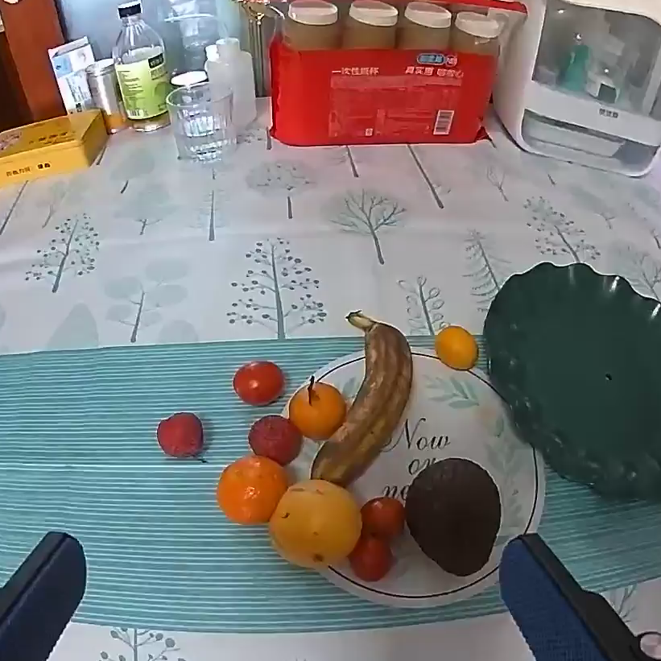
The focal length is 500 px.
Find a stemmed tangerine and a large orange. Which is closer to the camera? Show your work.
Stemmed tangerine: pixel (316, 410), depth ≈ 33.7 cm
Large orange: pixel (316, 522), depth ≈ 27.7 cm
Depths: 27.7 < 33.7
Closer: large orange
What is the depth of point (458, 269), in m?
0.450
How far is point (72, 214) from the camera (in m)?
0.526
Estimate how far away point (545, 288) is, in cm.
41.0
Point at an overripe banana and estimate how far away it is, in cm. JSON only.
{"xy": [375, 404], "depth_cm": 33.5}
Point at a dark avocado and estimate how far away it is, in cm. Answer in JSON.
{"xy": [453, 514], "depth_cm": 27.7}
